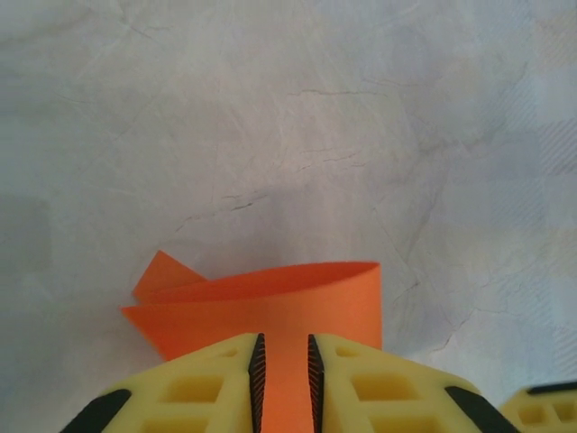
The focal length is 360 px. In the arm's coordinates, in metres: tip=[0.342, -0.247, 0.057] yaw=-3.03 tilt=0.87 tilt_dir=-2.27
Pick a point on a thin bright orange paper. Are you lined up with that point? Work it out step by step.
Thin bright orange paper: pixel (187, 313)
Where the gripper would land if it went straight down: (266, 345)
Gap right in the picture ~ -0.016 m
Gap up in the picture ~ 0.009 m
Picture right, in the arm's axes = (cos(yaw), sin(yaw)) = (cos(-3.03), sin(-3.03)) = (-0.994, -0.111)
Picture up, in the arm's axes = (-sin(yaw), cos(yaw)) = (0.111, -0.994)
Move = gap right * picture right + gap up * picture up = -0.016 * (-0.994, -0.111) + 0.009 * (0.111, -0.994) = (0.017, -0.007) m
New position = tip + move = (0.342, -0.247) + (0.017, -0.007) = (0.359, -0.254) m
Length of the move = sqrt(0.017**2 + (-0.007)**2) = 0.018 m
Lined up (within 0.02 m)? 0.018 < 0.02, so yes
